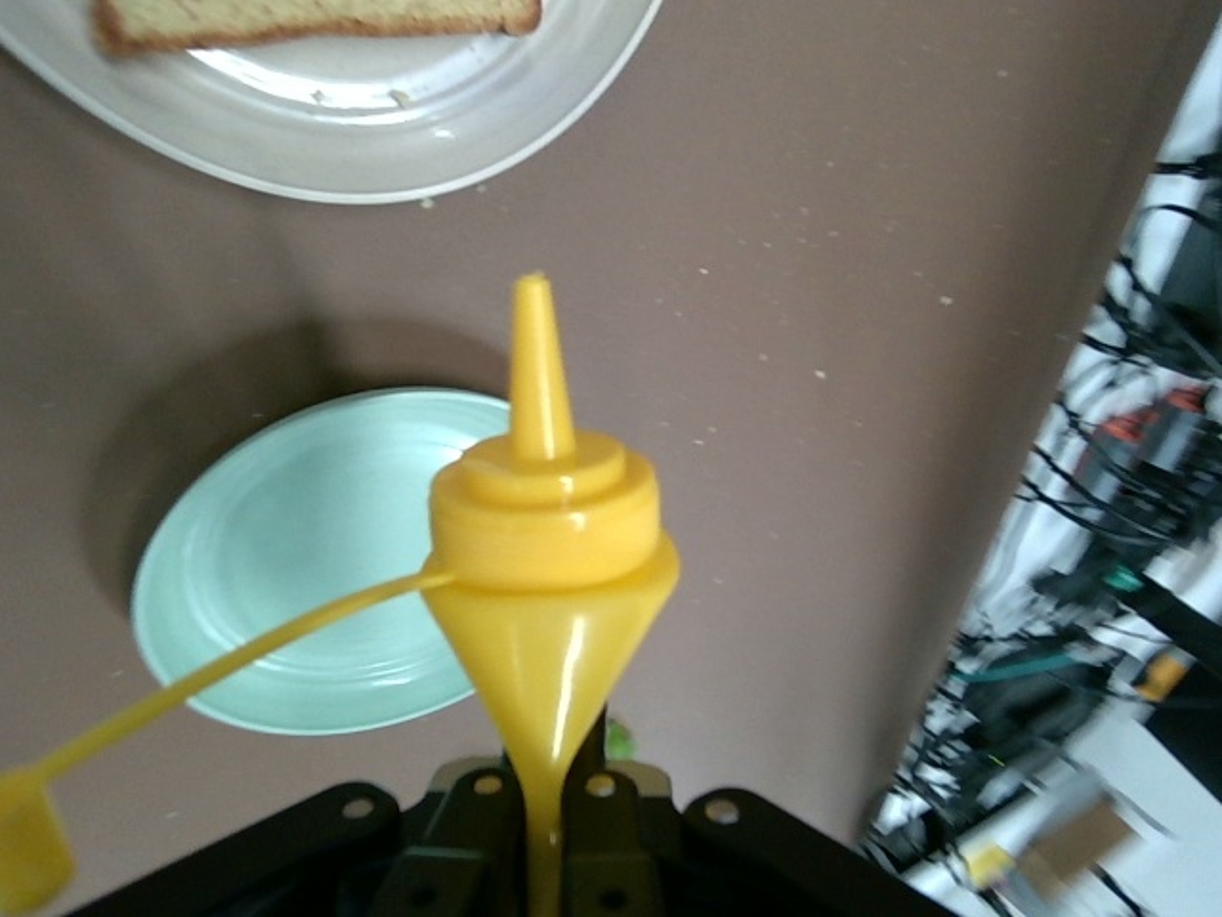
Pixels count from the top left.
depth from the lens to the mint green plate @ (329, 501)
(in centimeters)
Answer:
30.4 centimeters
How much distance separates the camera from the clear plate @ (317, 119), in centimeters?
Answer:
21.9 centimeters
